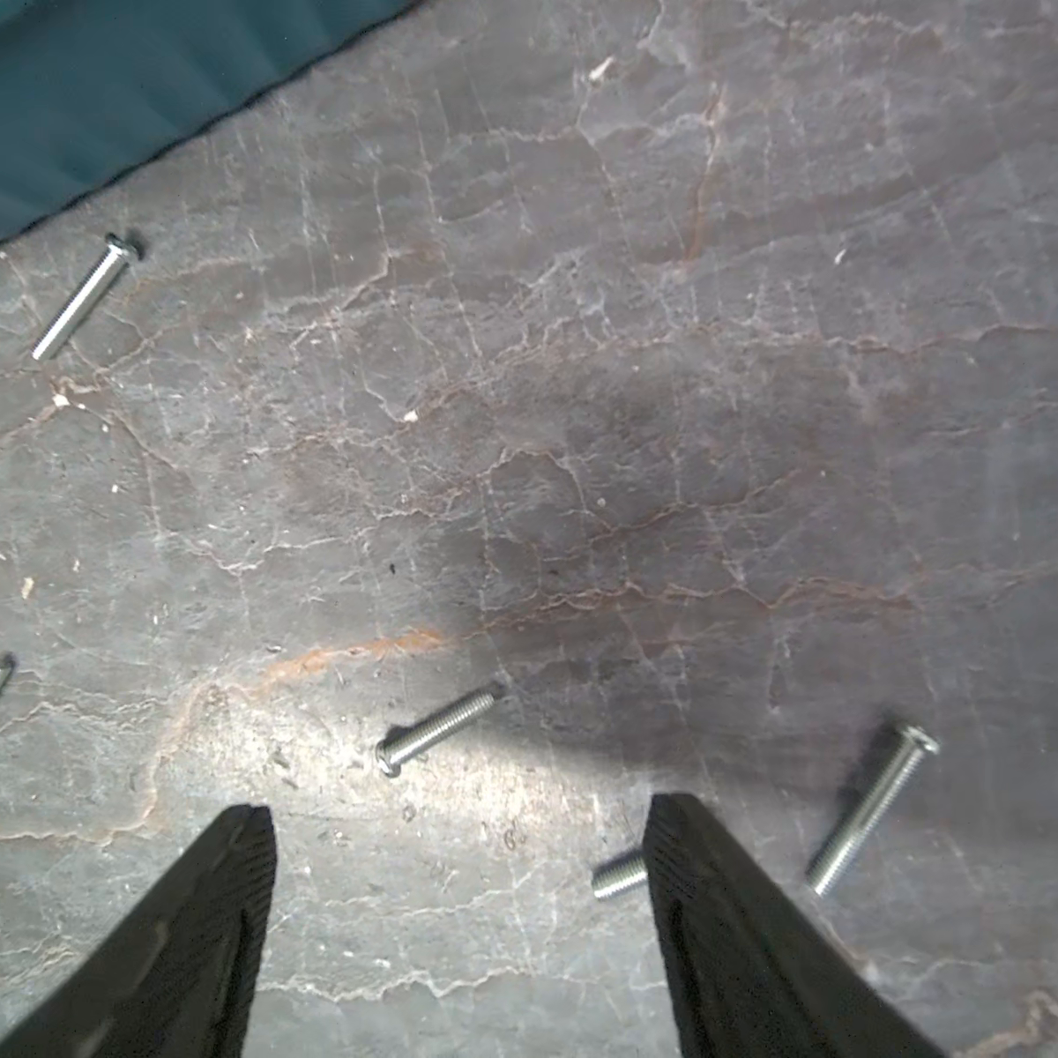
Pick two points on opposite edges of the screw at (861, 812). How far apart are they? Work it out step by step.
True size ≈ 4.3 cm
Endpoints: (807, 881), (925, 733)
Apparent size = √((925 − 807)² + (881 − 733)²) = 189 px
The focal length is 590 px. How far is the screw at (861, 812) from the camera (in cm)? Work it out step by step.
Depth = focal length × true size / apparent size = 590 × 4.3 / 189 = 13.4 cm
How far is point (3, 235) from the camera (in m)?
0.17
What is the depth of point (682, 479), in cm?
14.7
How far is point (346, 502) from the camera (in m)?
0.16
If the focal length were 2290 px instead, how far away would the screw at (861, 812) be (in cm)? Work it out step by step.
Depth = focal length × true size / apparent size = 2290 × 4.3 / 189 = 52.1 cm
